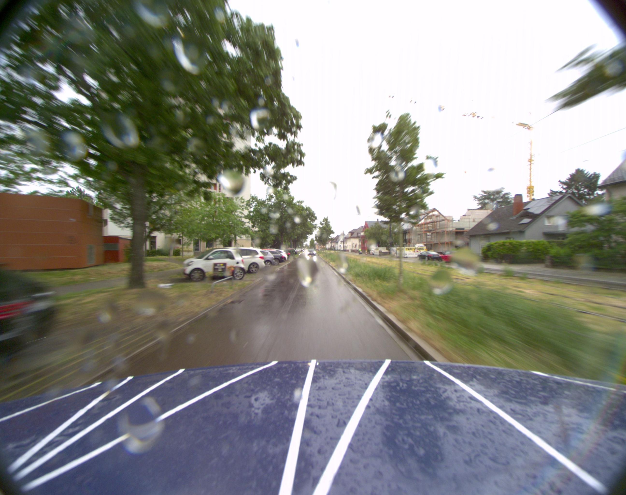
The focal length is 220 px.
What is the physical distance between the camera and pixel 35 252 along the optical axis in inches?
391

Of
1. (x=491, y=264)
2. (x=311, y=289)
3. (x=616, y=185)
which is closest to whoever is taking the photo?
(x=311, y=289)

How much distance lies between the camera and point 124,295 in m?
5.98

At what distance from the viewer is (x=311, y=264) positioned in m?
22.3

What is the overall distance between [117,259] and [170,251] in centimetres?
1974

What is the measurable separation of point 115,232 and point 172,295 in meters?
34.8

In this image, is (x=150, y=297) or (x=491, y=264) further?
(x=491, y=264)

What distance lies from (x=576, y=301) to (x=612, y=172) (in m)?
21.5

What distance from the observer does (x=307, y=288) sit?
375 inches

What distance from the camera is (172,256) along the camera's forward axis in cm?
3404

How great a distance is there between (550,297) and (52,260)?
20879 mm

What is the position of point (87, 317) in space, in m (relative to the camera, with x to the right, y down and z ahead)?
(-4.98, 1.48, 4.83)

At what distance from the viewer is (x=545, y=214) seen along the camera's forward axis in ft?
82.1

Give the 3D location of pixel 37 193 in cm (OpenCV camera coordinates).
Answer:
(-1907, -385, 1513)

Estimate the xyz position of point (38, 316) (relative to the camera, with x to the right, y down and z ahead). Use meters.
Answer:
(-3.85, 0.93, 3.07)

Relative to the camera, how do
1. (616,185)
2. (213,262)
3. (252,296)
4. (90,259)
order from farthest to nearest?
(616,185) → (90,259) → (213,262) → (252,296)

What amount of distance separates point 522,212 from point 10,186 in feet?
153

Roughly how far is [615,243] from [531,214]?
1254 cm

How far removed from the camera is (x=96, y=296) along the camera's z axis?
672 cm

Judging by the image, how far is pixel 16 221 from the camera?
9.65 meters

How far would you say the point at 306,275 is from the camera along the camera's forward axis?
13429 mm

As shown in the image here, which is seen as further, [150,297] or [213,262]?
[213,262]

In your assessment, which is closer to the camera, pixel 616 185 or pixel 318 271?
pixel 318 271
